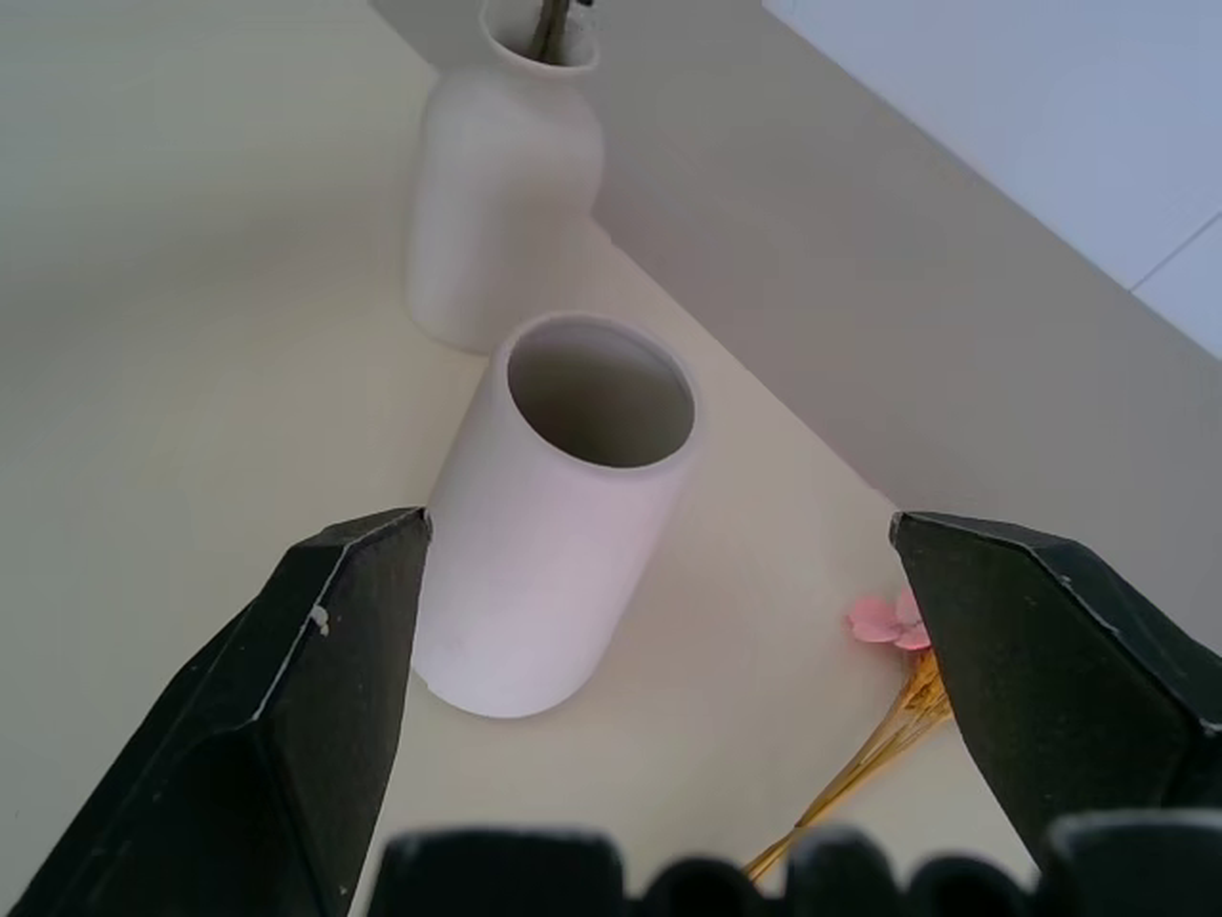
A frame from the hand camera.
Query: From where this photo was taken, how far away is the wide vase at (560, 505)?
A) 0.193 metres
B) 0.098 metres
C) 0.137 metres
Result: A
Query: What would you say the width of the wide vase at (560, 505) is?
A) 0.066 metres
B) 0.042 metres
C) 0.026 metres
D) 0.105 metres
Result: A
